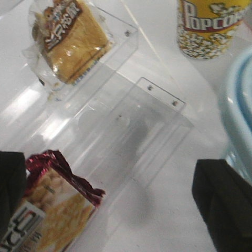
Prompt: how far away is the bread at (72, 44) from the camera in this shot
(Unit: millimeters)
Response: 270 mm

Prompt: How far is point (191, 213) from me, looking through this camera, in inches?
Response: 13.3 in

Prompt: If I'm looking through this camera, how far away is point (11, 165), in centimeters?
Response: 9.4 cm

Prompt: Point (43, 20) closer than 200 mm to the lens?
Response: No

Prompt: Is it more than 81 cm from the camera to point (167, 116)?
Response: No

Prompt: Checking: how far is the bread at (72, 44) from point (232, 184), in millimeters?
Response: 228 mm

